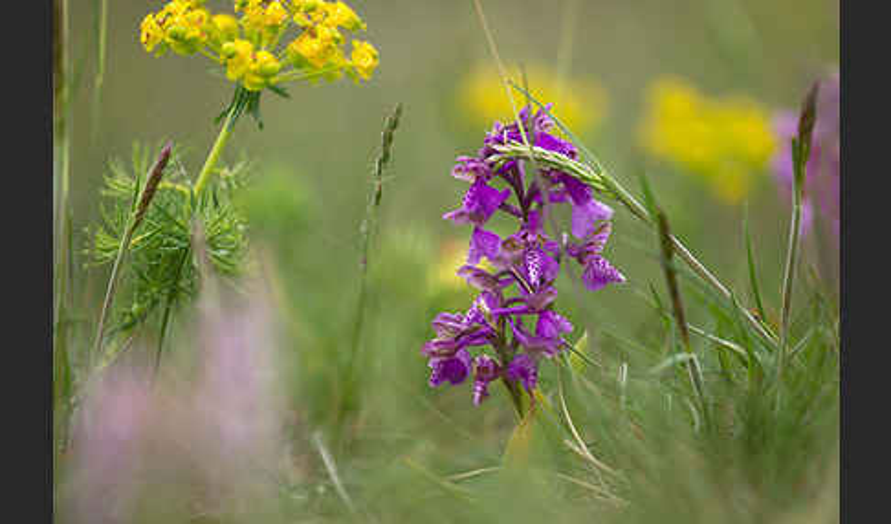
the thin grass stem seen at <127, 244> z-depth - 33 cm
